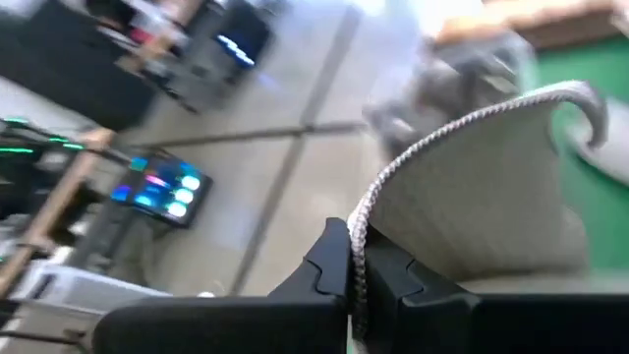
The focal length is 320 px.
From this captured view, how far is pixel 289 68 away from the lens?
3123mm

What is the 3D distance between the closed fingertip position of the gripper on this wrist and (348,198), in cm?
172.9

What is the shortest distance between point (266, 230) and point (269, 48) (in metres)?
2.43

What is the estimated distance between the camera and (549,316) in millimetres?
35

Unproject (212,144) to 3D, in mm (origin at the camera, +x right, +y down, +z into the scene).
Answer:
(-1081, -368, 3286)

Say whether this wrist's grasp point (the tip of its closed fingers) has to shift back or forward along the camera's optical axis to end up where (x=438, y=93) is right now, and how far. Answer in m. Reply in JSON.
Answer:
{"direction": "forward", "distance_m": 0.293}

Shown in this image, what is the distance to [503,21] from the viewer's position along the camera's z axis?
589mm

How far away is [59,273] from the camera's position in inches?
59.26

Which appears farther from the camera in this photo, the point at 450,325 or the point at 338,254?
the point at 338,254

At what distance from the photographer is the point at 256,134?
2.85 metres

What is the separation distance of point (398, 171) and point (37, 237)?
320.3 centimetres

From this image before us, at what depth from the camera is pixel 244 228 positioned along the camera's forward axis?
2268mm

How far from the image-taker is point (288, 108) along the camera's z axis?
2747 millimetres

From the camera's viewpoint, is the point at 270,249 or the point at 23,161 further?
the point at 23,161

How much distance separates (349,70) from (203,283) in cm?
191.4

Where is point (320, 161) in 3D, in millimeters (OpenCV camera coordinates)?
(23, -120, 2135)

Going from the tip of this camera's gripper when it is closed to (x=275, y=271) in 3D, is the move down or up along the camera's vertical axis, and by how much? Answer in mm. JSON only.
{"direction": "down", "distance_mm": 525}

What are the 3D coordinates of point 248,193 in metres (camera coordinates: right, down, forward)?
(-0.534, 0.105, 2.458)

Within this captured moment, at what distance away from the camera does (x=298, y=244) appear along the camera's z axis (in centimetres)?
188.1

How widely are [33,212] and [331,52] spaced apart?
9.345ft

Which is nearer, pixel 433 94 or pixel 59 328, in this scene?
pixel 433 94

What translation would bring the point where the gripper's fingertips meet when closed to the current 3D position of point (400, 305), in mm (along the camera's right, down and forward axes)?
(5, 4, -52)

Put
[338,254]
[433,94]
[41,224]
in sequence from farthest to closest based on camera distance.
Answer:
[41,224]
[433,94]
[338,254]

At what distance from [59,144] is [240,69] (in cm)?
201.5

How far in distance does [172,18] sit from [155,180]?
5.938 ft

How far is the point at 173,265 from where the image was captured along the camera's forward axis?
2563 mm

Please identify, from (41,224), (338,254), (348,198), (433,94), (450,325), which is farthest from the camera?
(41,224)
